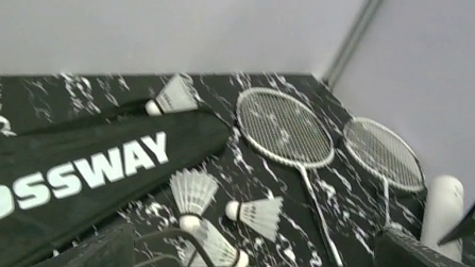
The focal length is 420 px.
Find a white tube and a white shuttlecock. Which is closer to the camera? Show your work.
White tube: at (444, 204), depth ~ 76.2 cm
White shuttlecock: at (260, 215), depth ~ 58.7 cm
Depths: 58.7 < 76.2
Closer to the camera: white shuttlecock
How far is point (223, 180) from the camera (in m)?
0.655
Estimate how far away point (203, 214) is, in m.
0.590
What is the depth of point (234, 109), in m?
0.815
